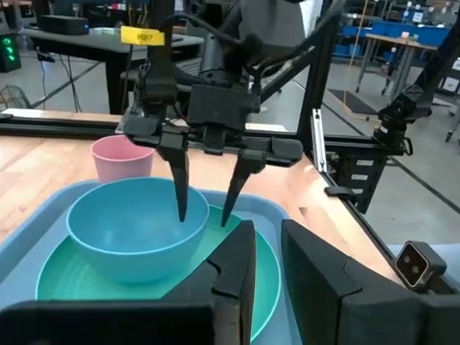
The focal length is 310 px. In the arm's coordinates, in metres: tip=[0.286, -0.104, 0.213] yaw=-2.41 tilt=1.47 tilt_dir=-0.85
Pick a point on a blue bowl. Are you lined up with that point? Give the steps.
Blue bowl: pixel (136, 244)
Where the gripper would land if it went straight down: below the image
Gap right in the image ≈ -0.108 m
Gap up in the image ≈ 0.219 m
Image right, in the arm's axes = (cos(yaw), sin(yaw)) = (cos(-2.41), sin(-2.41)) = (-0.744, -0.668)
Image up, in the arm's axes = (-sin(yaw), cos(yaw)) = (0.668, -0.744)
Move = gap right × image right + gap up × image up = -0.108 × (-0.744, -0.668) + 0.219 × (0.668, -0.744) = (0.227, -0.091) m
Target = tip + move = (0.286, -0.104) + (0.227, -0.091) = (0.513, -0.195) m
Length of the move = √(0.227² + (-0.091)²) = 0.245 m
Lined up (within 0.02 m)? 0.245 ≥ 0.02, so no
